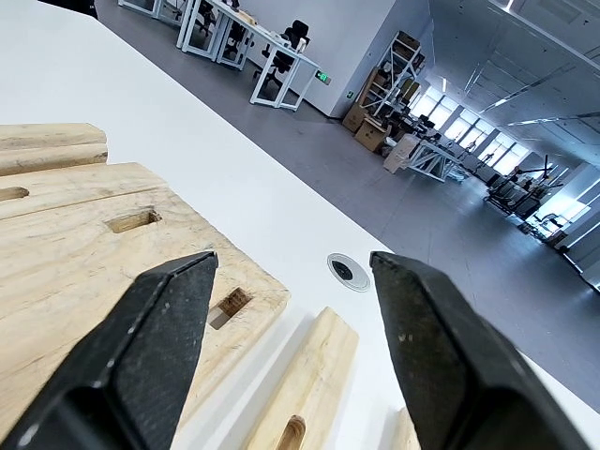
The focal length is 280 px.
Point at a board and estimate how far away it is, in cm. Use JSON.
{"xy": [296, 421], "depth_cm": 15.3}
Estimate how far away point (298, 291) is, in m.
0.263
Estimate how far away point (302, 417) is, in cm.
15.3
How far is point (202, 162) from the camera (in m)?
0.347
